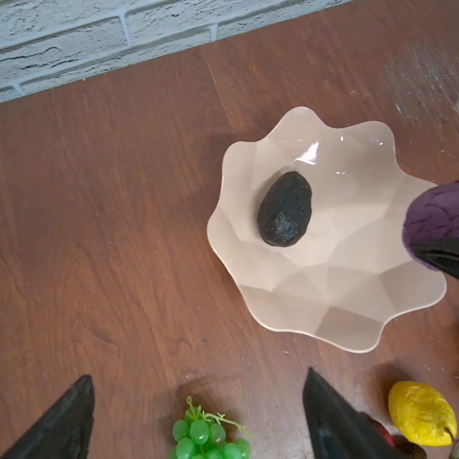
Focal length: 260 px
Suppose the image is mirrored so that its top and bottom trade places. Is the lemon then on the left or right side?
right
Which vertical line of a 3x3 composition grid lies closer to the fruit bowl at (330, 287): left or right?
right
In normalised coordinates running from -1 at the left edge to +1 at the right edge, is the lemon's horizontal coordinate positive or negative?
positive
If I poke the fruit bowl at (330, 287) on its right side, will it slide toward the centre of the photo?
yes
